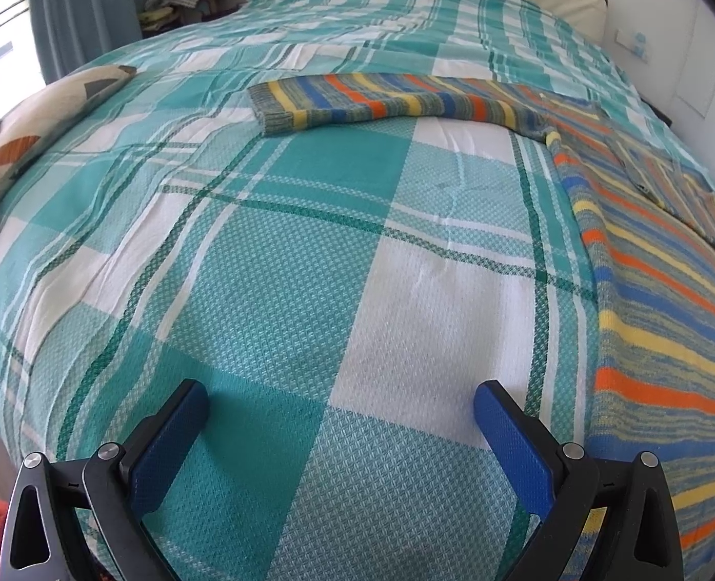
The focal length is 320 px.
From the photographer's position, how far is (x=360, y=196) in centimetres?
15.2

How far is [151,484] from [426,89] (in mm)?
318

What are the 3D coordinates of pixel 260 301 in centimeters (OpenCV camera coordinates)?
(-3.6, 0.4, 11.5)

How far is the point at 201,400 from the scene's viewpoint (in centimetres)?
8.9

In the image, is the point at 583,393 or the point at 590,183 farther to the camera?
the point at 590,183

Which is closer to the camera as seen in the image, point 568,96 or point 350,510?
point 350,510

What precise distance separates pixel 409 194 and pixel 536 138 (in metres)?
0.153

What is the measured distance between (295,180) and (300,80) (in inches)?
6.05

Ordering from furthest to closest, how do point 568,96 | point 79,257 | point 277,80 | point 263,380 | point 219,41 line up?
point 219,41
point 568,96
point 277,80
point 79,257
point 263,380

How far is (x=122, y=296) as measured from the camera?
0.114 metres

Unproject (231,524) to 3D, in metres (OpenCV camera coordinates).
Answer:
(-0.038, 0.073, 0.073)

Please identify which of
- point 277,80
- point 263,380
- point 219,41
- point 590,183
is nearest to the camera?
point 263,380

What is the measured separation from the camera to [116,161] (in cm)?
17.3

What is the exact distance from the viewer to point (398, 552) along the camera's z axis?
0.071 m

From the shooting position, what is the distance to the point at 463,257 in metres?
0.133

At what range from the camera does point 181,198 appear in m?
0.148

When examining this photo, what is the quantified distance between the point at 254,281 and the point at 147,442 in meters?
0.074

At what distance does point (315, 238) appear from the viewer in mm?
134

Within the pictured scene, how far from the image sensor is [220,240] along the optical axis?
0.431ft

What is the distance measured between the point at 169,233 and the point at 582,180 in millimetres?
250

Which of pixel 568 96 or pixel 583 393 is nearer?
pixel 583 393

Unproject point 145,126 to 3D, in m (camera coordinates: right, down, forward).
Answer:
(-0.188, -0.149, 0.209)

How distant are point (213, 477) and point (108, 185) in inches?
7.79
